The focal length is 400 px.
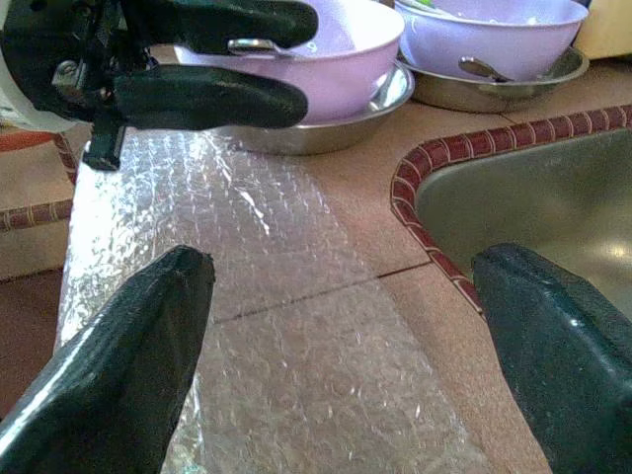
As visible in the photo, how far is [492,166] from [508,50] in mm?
80

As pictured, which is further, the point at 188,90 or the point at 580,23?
the point at 580,23

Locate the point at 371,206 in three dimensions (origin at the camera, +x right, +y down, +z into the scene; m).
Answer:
(0.031, -0.014, 0.214)

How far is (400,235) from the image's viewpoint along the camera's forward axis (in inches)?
7.77

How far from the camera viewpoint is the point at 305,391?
131 mm

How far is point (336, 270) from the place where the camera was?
17.6 cm

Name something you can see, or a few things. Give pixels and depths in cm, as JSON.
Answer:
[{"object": "shallow metal dish", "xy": [327, 127], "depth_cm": 22.6}]

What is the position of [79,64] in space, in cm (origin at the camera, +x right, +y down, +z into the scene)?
(-8.4, -5.9, 14.0)

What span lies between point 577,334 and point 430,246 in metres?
0.133

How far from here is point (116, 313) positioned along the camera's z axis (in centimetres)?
6.6

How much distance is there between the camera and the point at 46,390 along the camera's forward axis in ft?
0.177

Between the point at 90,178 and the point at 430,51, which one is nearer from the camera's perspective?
the point at 90,178

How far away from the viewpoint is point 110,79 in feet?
0.488

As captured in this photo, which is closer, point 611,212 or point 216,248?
point 216,248

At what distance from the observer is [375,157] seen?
252 mm

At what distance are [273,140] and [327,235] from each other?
0.077 metres

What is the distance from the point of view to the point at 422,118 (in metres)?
0.298

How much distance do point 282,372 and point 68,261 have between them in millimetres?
121
